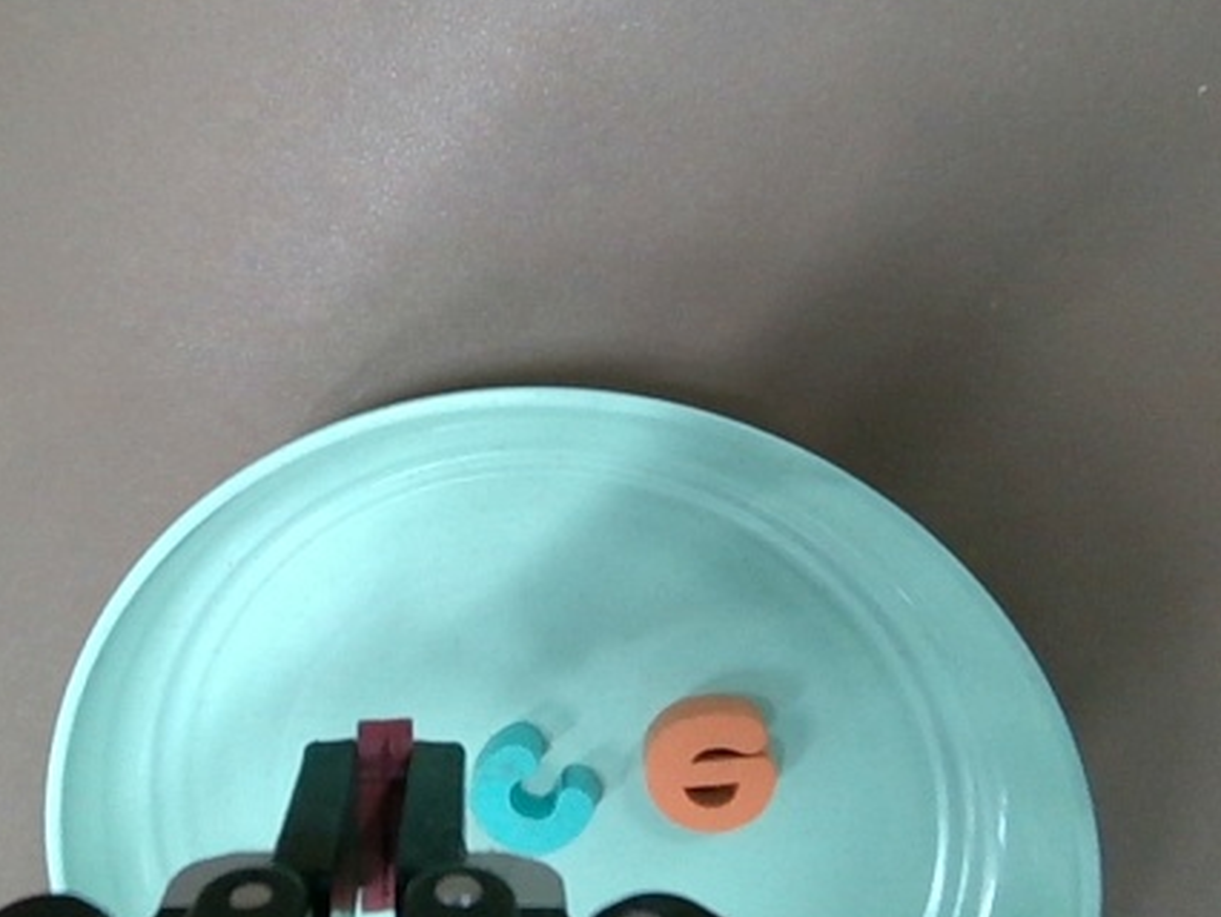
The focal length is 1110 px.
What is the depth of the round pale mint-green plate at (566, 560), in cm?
19.6
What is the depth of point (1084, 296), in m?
0.199
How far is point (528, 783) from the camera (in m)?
0.221
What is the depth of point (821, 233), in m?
0.203
